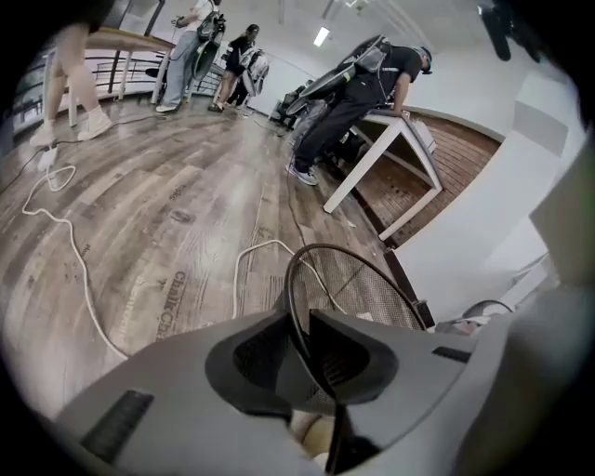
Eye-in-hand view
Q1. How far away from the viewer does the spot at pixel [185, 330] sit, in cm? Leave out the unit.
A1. 21.9

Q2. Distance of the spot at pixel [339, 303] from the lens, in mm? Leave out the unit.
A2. 484

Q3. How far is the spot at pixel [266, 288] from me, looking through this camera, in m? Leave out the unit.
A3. 0.392

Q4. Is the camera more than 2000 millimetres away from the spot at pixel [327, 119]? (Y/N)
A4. N

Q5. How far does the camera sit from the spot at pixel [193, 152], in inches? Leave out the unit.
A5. 25.0

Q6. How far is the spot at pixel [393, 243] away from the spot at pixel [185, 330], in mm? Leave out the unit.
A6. 1507

